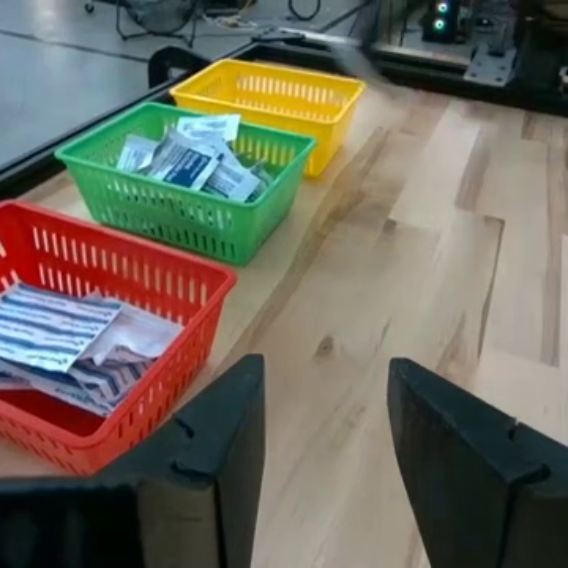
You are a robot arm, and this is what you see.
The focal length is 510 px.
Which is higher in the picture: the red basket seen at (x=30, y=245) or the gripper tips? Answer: the red basket seen at (x=30, y=245)
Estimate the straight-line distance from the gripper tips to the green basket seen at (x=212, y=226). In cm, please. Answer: approx. 23.4 cm
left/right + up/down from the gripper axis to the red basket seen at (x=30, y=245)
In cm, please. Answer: left by 16.1 cm, down by 2.3 cm
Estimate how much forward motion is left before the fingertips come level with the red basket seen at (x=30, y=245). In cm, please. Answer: approx. 19.3 cm
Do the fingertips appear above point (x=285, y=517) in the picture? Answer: yes
